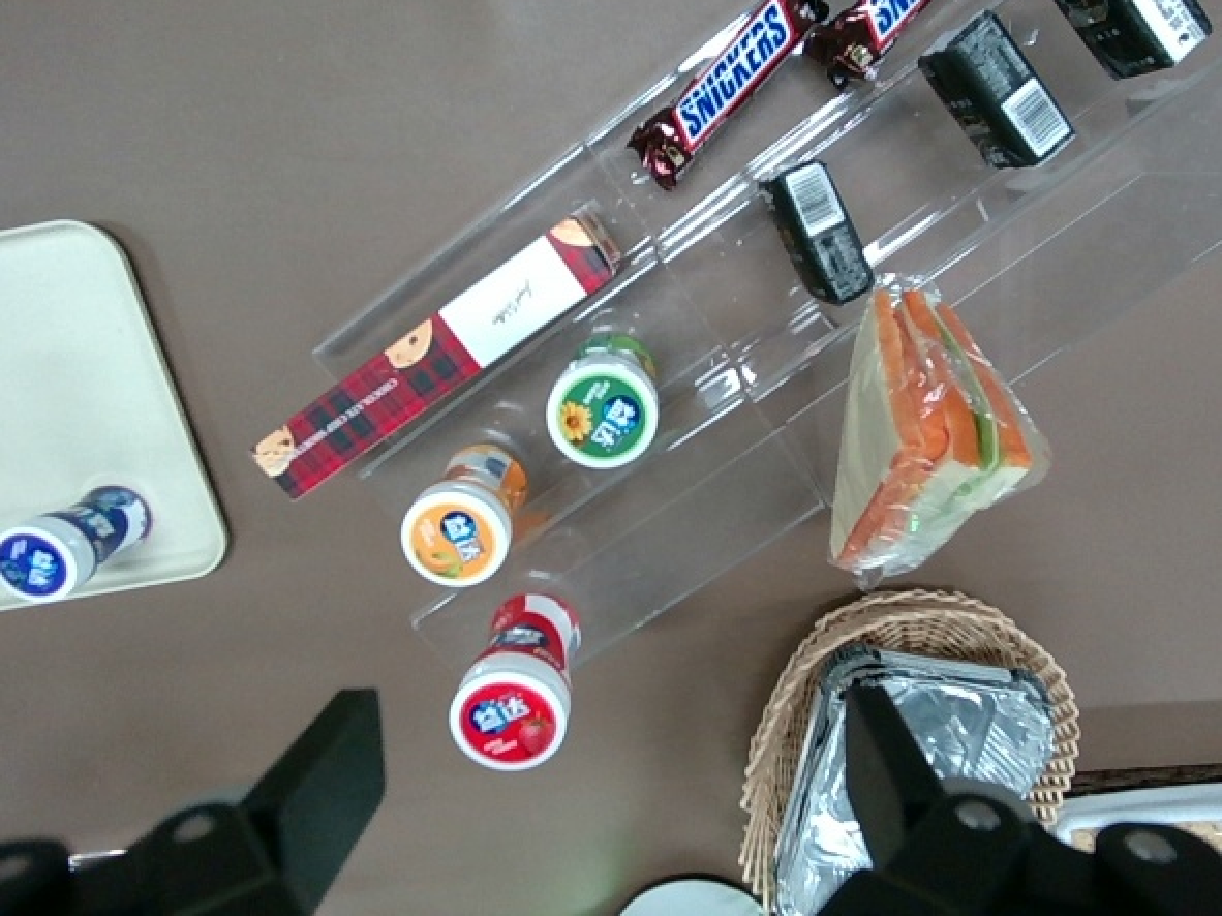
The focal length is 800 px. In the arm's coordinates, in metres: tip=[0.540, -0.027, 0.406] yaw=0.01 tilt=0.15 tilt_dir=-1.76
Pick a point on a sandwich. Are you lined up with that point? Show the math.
Sandwich: at (927, 431)
Spot straight below the gripper: (675, 338)
Error right in the picture ≈ 0.107 m
Error up in the picture ≈ 0.001 m
Picture right, in the arm's axes = (cos(yaw), sin(yaw)) = (cos(0.01), sin(0.01)) = (1.000, 0.010)
Picture up, in the arm's axes = (-sin(yaw), cos(yaw)) = (-0.010, 1.000)
Move = error right × picture right + error up × picture up = 0.107 × (1.000, 0.010) + 0.001 × (-0.010, 1.000) = (0.107, 0.002) m
Goal = tip + move = (0.540, -0.027) + (0.107, 0.002) = (0.647, -0.025) m
Length of the move = √(0.107² + 0.002²) = 0.107 m
Lined up (within 0.02 m)? 0.107 ≥ 0.02, so no
